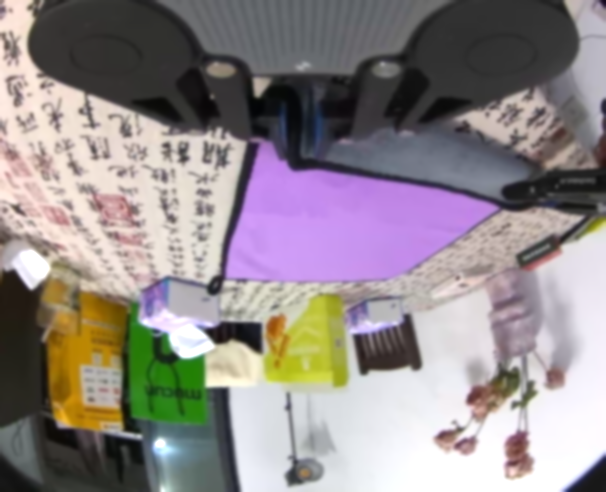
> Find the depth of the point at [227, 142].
Close to 167 millimeters.
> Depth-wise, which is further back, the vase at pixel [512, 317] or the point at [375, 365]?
The point at [375, 365] is deeper.
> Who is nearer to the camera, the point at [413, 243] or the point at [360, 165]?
Pretty sure it's the point at [360, 165].
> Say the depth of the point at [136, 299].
Roughly 497 millimeters.
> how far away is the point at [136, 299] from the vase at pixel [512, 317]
Close to 885 millimeters.
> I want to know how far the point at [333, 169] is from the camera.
That's 167 millimeters.
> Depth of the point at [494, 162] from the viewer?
The depth is 184 millimeters.
